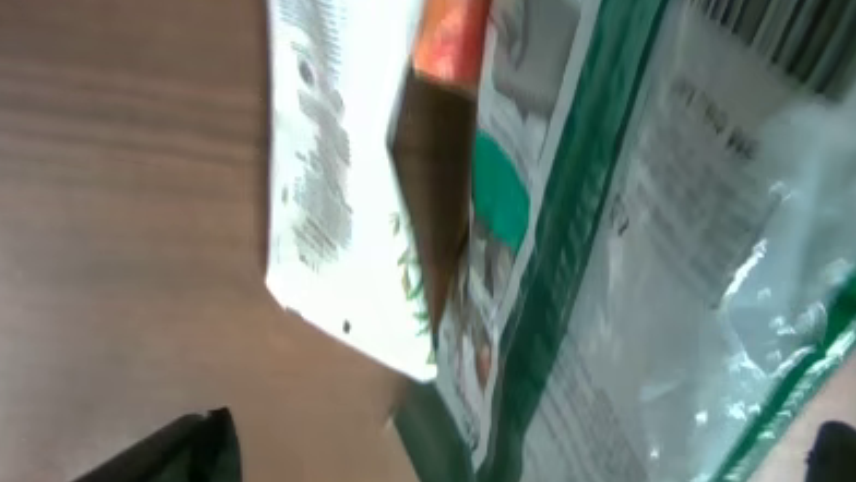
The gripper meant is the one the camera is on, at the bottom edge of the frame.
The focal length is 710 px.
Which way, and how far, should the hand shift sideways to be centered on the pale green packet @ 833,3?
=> 4.2cm to the right
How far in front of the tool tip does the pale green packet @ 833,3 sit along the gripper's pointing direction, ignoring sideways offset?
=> 2.0cm
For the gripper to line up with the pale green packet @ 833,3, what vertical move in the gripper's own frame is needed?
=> 5.7cm up
